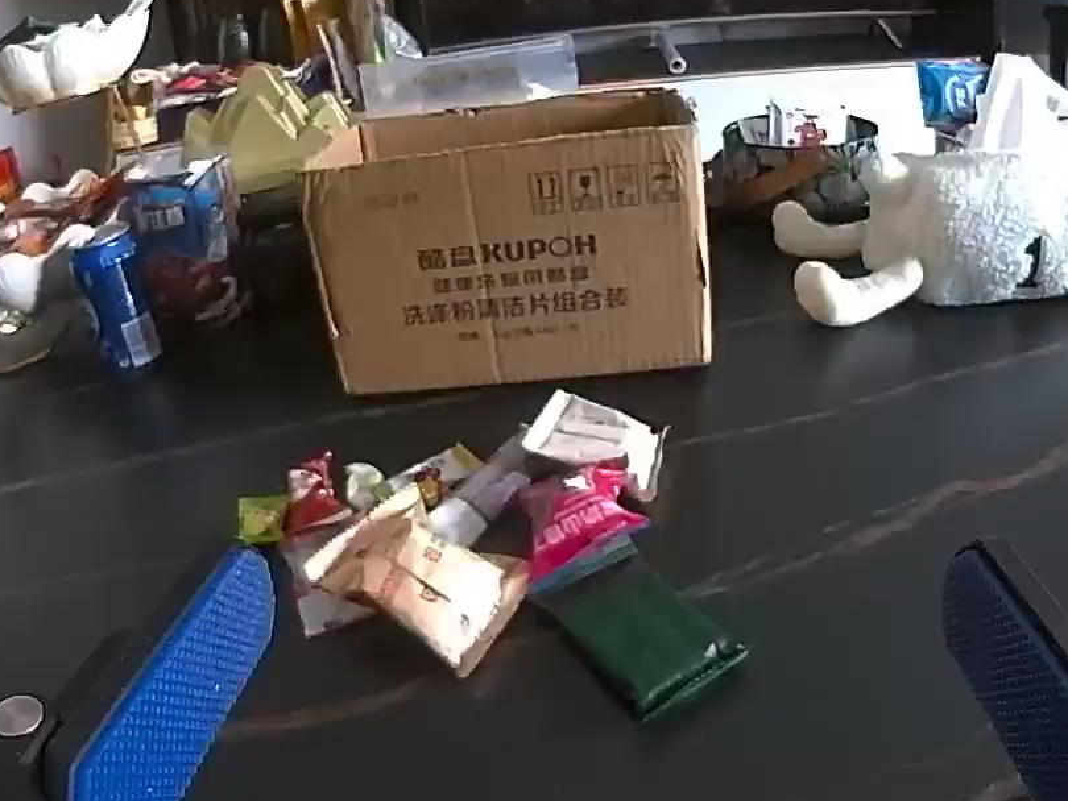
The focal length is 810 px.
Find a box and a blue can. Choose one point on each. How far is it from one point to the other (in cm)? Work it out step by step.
Box: pixel (489, 245), depth ≈ 45.6 cm
Blue can: pixel (108, 276), depth ≈ 52.5 cm
Offset in the image plane ≈ 30.7 cm
Depth offset = 52.5 - 45.6 = 6.9 cm
Distance = √(offset in the image plane² + depth offset²) = √(30.7² + 6.9²) = 31.5 cm
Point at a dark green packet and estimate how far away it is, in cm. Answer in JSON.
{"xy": [644, 638], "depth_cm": 30.0}
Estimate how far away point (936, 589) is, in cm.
31.5
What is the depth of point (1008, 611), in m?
0.089
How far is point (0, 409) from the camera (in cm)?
52.4
